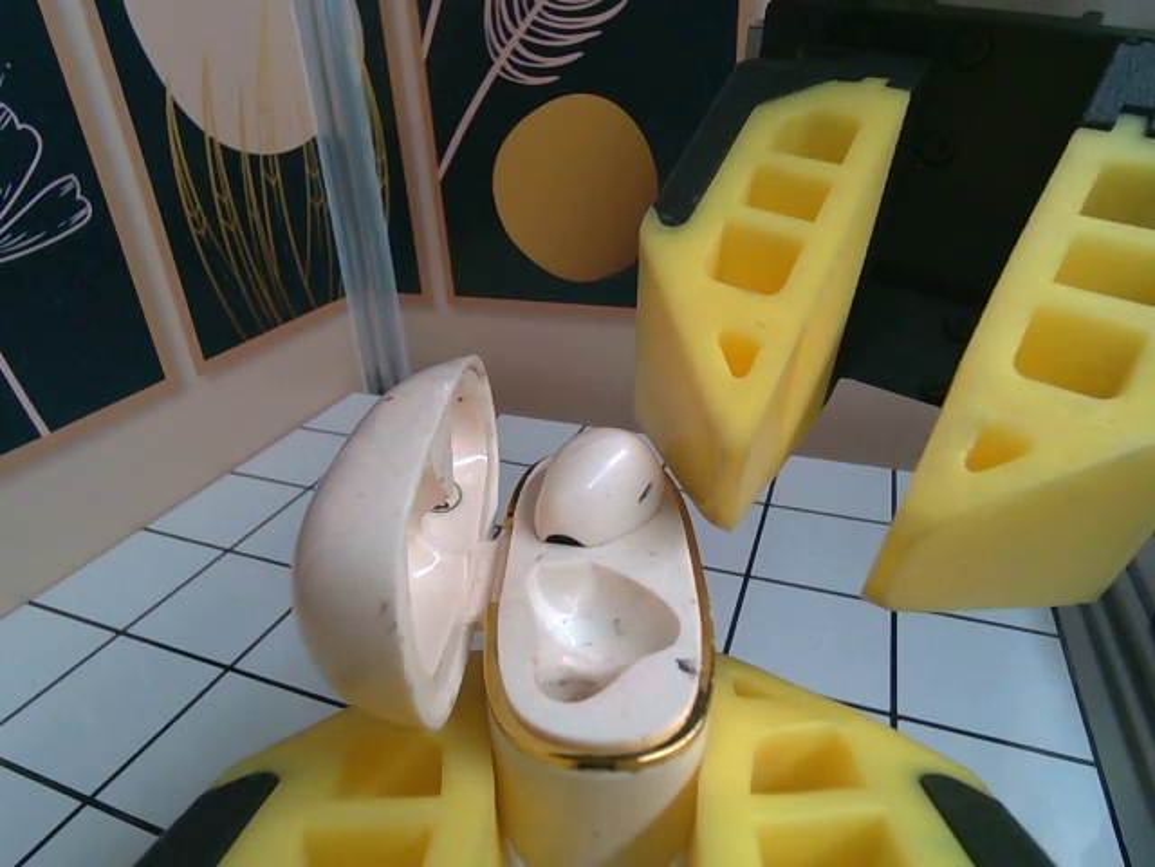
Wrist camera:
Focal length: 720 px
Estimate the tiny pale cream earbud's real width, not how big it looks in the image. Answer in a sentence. The true width of the tiny pale cream earbud is 15 millimeters.
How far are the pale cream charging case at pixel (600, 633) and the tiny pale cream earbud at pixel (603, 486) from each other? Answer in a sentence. Taking depth into account, the pale cream charging case at pixel (600, 633) and the tiny pale cream earbud at pixel (603, 486) are 18 millimeters apart.
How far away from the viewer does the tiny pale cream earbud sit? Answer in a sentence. The distance from the camera to the tiny pale cream earbud is 87 millimeters.
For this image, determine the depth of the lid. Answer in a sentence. In camera coordinates, the lid has a depth of 59 millimeters.
